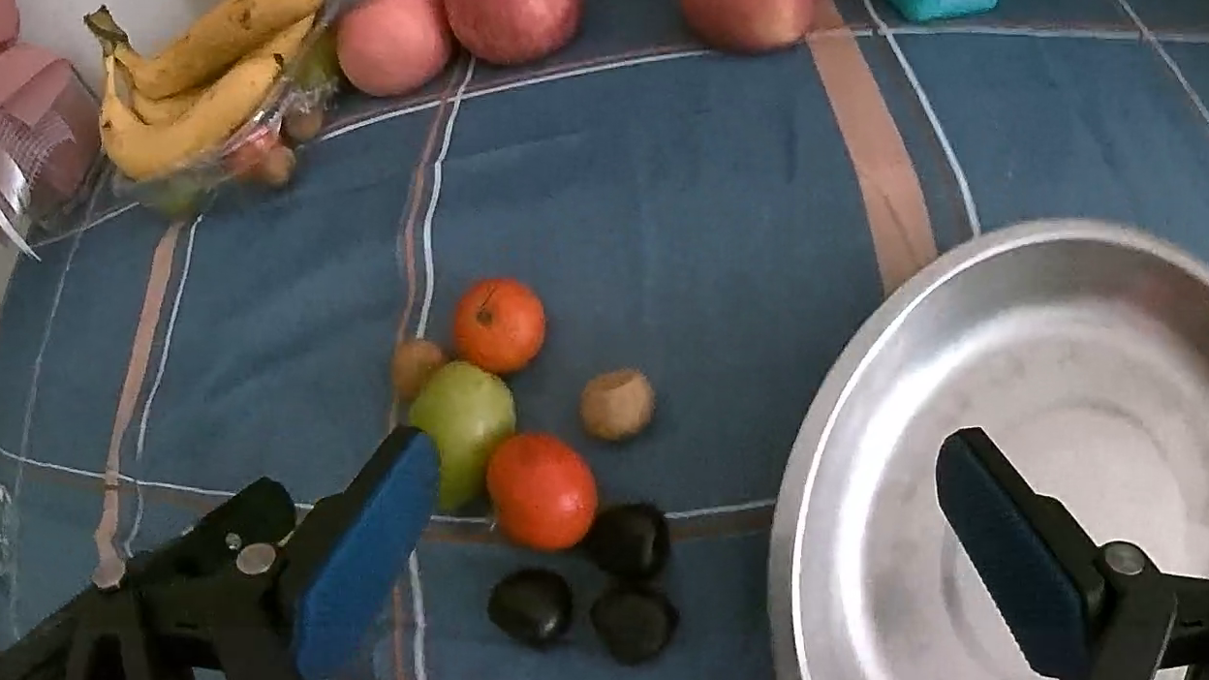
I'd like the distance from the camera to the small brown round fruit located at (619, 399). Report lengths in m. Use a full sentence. The small brown round fruit located at (619, 399) has a depth from the camera of 0.193 m.
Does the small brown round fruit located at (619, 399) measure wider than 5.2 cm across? No
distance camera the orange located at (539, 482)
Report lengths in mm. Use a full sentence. Relative to the camera, the orange located at (539, 482) sits at a depth of 169 mm.
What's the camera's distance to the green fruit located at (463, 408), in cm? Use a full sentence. The camera is separated from the green fruit located at (463, 408) by 18.4 cm.
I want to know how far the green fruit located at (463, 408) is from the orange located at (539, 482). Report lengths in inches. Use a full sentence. The actual distance between the green fruit located at (463, 408) and the orange located at (539, 482) is close to 1.5 in.
